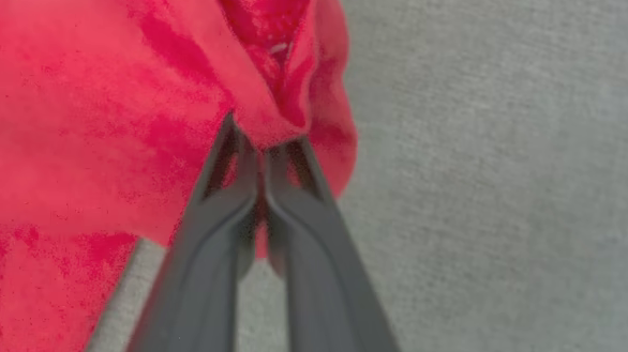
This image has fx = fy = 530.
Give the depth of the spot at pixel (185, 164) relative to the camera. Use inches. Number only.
6.6
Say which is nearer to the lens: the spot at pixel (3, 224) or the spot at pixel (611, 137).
spot at pixel (3, 224)
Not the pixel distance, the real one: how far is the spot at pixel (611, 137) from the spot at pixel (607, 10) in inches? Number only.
1.8
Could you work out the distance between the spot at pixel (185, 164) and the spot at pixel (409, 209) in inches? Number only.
3.0
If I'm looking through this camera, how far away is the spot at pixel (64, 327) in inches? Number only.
6.8
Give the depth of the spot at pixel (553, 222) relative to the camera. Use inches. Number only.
7.6
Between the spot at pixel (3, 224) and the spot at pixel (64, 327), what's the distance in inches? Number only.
1.6
